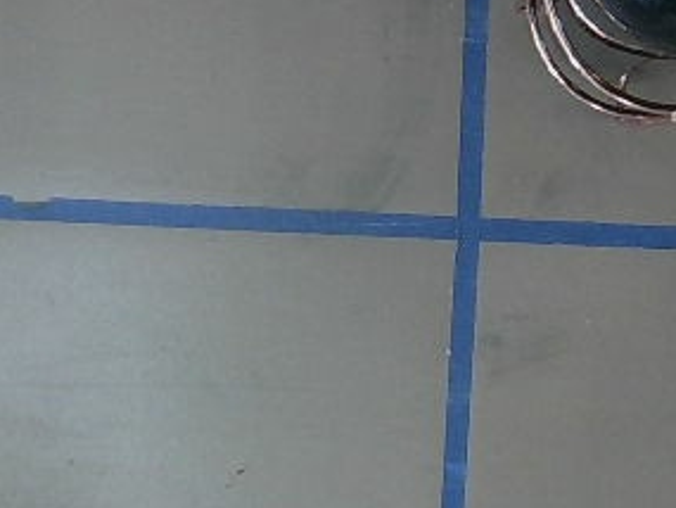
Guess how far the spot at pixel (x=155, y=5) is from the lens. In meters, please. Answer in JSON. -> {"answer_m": 0.462}
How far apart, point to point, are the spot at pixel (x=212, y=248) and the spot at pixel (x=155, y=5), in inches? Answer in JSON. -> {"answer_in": 4.0}
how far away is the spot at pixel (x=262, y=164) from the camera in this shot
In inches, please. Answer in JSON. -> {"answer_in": 18.3}
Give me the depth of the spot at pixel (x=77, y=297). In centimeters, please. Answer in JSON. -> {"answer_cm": 47.9}
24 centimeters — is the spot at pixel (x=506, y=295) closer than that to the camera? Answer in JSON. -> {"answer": false}
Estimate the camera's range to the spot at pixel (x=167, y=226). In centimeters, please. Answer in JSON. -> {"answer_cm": 47.1}
